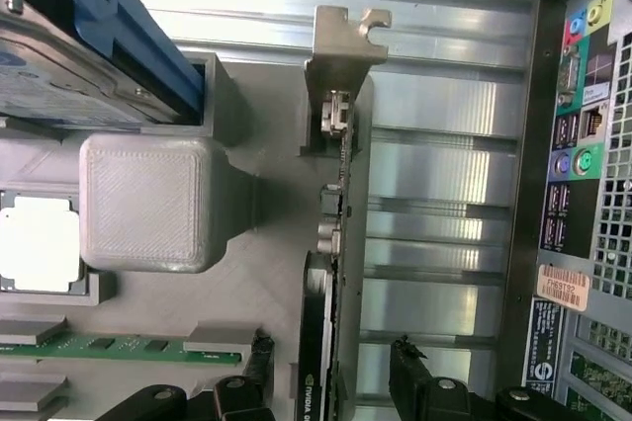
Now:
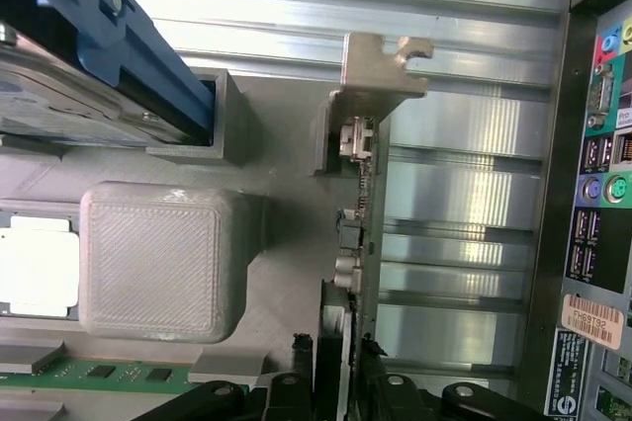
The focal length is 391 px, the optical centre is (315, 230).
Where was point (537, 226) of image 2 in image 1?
[513, 202]
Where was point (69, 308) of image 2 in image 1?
[71, 283]
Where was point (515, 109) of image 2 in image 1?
[492, 91]
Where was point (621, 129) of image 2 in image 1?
[587, 106]
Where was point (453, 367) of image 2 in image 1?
[438, 339]
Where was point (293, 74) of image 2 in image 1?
[280, 60]
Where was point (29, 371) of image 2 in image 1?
[33, 342]
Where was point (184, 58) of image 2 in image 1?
[178, 45]
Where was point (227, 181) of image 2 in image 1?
hidden
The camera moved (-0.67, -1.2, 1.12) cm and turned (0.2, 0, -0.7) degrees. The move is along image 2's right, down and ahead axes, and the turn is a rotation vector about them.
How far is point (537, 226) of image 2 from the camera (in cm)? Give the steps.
Match in image 1: (513, 202)
Lens distortion: small
With the camera's turn undone = (513, 202) rotated by (-0.2, 0, 0.7) degrees = (513, 206)
Parallax in x = 513 - 537 = -24 px
Pixels from centre = 513 - 315 = 198 px
Depth = (focal length · move right - pixels from centre · move ahead) / parallax = (391 · (-0.67) - 198 · 1.12) / (-24) = (-261.97 - 221.76) / (-24) = -483.73 / (-24) = 20.2 cm
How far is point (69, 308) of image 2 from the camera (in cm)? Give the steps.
Match in image 1: (71, 283)
Lens distortion: small
With the camera's turn undone = (71, 283) rotated by (-0.2, 0, 0.7) degrees = (70, 281)
Parallax in y = 281 - 308 = -27 px
Pixels from centre = 281 - 230 = 51 px
Depth = (focal length · move down - pixels from centre · move ahead) / parallax = (391 · (-1.2) - 51 · 1.12) / (-27) = (-469.2 - 57.12) / (-27) = -526.32 / (-27) = 19.5 cm
